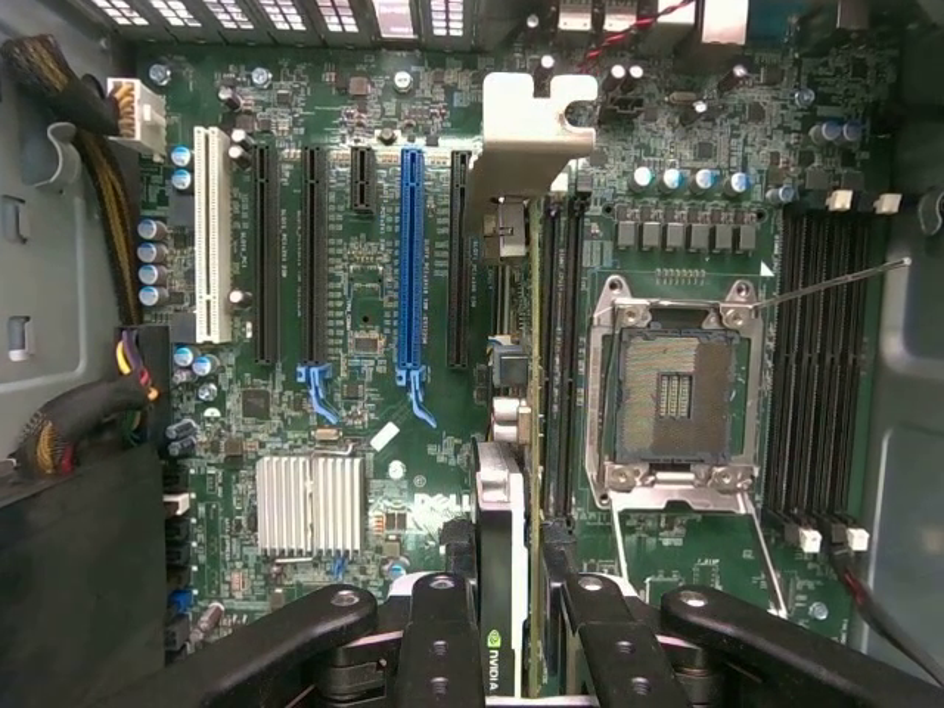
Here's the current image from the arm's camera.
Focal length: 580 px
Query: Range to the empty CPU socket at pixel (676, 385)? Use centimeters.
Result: 25.4 cm.
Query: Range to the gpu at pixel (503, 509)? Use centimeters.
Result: 13.4 cm.
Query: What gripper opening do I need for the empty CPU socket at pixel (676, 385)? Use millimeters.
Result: 78 mm.
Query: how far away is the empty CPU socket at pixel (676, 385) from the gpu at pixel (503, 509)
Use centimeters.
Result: 14.8 cm.
